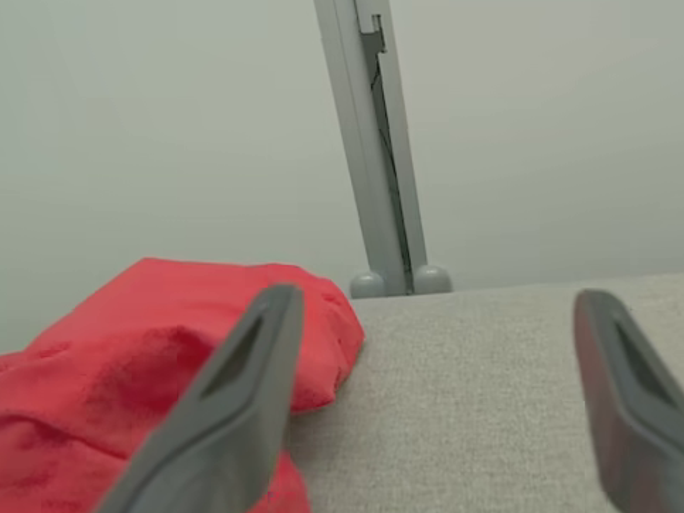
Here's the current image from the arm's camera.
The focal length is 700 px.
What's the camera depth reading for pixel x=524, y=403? The camera's distance to pixel x=524, y=403 comes out to 30.4 centimeters.
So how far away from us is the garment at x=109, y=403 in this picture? Relative to the camera, the garment at x=109, y=403 sits at a depth of 20.9 centimeters.
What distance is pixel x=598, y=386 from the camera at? Judging by eye, pixel x=598, y=386 is 8.7 centimeters from the camera.
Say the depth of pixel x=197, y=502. Relative to the camera, pixel x=197, y=502 sits at a depth of 7.4 centimeters.
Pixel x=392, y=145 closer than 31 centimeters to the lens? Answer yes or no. no
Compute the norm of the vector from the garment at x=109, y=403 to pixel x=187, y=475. The garment at x=109, y=403 and pixel x=187, y=475 sit about 14.3 centimeters from each other.
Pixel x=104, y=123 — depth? The estimated depth of pixel x=104, y=123 from the camera is 72.8 centimeters.
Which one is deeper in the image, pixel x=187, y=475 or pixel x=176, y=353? Between pixel x=176, y=353 and pixel x=187, y=475, the object deeper in the scene is pixel x=176, y=353.
